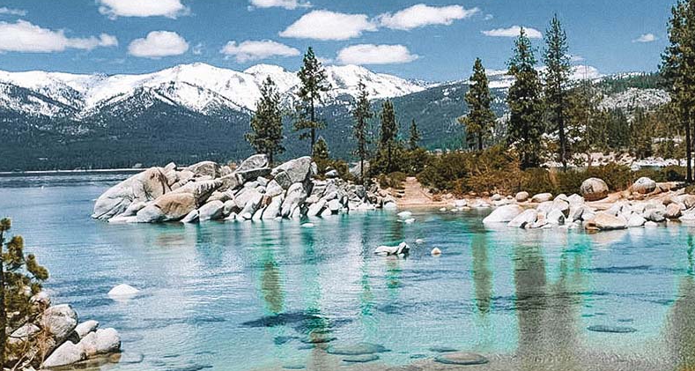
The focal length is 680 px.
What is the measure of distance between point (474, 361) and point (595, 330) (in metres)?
4.93

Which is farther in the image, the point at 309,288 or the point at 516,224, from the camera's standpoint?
the point at 516,224

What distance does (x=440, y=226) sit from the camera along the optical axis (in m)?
54.7

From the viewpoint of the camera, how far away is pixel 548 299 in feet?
83.3

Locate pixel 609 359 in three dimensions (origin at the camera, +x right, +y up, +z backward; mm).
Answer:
(6853, -4558, -17093)

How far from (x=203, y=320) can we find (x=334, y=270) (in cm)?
1165

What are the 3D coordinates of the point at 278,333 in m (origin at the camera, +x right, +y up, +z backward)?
(-2.17, -4.79, -22.22)

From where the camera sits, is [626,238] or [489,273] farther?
[626,238]

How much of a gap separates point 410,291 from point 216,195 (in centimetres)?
4948

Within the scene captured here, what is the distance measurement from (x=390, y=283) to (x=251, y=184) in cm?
4914

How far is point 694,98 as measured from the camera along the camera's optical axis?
58.6 m

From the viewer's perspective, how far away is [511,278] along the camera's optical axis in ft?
100

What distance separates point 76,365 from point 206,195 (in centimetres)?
5656

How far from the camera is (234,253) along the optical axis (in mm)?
44230

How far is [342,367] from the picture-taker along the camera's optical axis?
59.4ft

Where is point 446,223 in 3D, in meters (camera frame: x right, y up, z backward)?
(8.43, -3.25, -57.32)

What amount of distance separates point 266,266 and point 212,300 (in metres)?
9.09

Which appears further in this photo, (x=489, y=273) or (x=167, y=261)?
(x=167, y=261)

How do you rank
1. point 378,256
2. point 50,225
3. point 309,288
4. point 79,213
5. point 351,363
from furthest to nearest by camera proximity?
1. point 79,213
2. point 50,225
3. point 378,256
4. point 309,288
5. point 351,363

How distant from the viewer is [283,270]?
118 ft

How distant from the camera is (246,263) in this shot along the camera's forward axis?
39.6 metres

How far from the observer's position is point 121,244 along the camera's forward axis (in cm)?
5106

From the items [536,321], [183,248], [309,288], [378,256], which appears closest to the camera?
[536,321]
